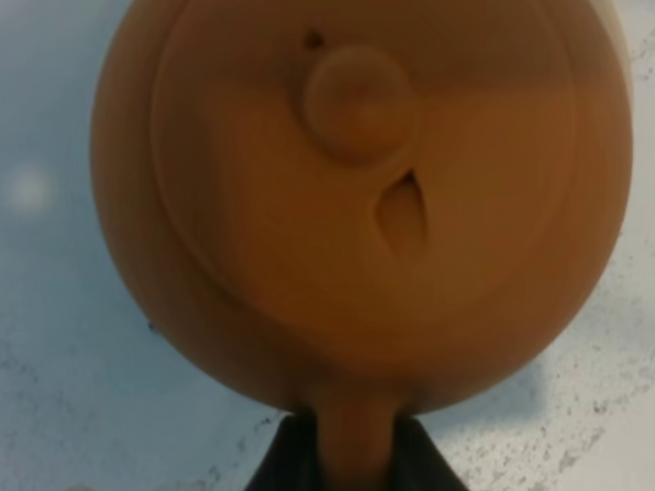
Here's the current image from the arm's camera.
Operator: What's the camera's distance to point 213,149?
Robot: around 10.5 cm
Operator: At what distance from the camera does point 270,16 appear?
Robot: around 10.4 cm
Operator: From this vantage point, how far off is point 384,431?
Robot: around 10.2 cm
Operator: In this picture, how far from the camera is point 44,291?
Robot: around 17.5 cm
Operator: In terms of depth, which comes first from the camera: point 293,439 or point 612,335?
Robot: point 293,439
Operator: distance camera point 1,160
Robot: around 17.7 cm
